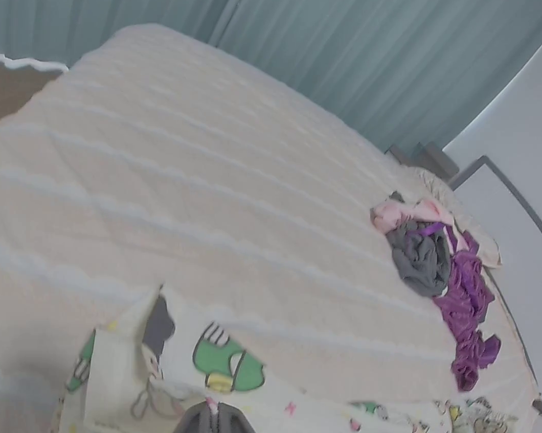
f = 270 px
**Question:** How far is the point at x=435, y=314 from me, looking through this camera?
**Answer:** 18.1 inches

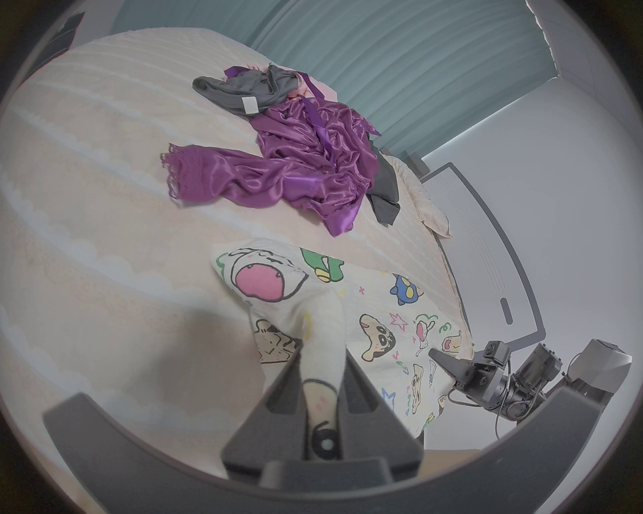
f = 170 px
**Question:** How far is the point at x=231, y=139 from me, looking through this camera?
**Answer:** 7.3 inches

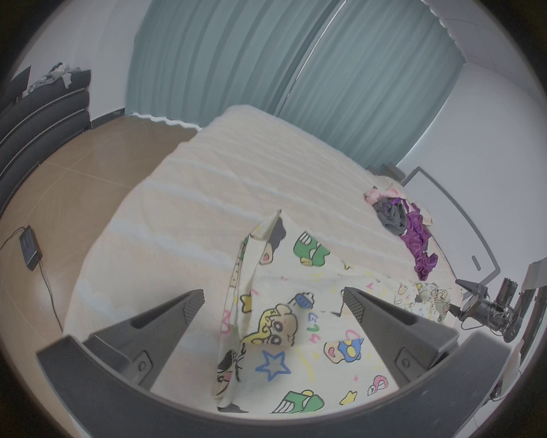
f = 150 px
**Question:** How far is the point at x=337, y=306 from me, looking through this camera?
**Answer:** 4.9 inches

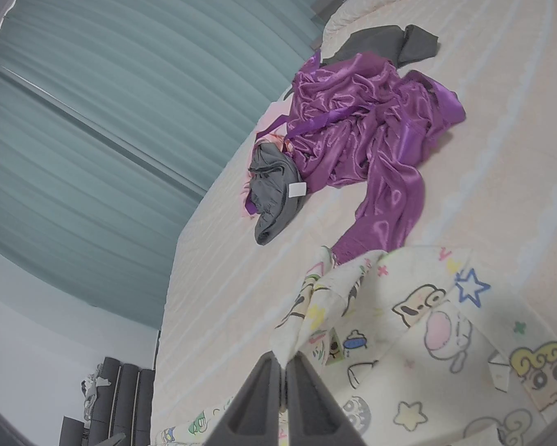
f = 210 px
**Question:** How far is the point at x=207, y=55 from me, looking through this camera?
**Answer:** 46.3 inches

